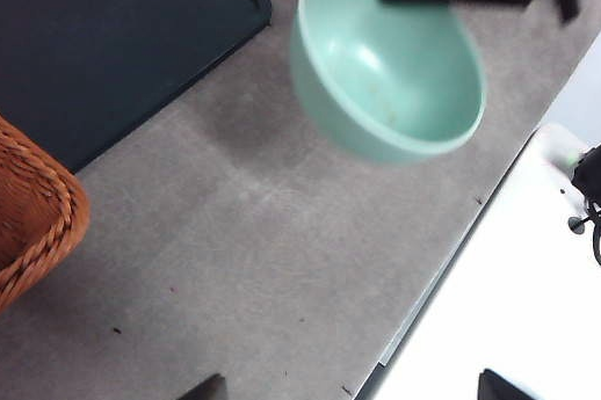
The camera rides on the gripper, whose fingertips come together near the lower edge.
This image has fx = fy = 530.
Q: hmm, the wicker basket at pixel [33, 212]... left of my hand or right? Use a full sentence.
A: From the hand's current position, the wicker basket at pixel [33, 212] is to the left.
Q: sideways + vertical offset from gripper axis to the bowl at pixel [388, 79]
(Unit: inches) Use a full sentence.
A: The sideways and vertical offset from the gripper's axis to the bowl at pixel [388, 79] is 0.9 inches right and 2.4 inches up.
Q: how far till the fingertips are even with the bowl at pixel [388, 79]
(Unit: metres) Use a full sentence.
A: The bowl at pixel [388, 79] lies ahead of the gripper tips, along the gripper axis, by 0.288 metres.
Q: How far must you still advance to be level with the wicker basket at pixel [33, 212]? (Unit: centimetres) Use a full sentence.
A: For the fingertips to be even with the wicker basket at pixel [33, 212], the arm must advance 19.7 centimetres.
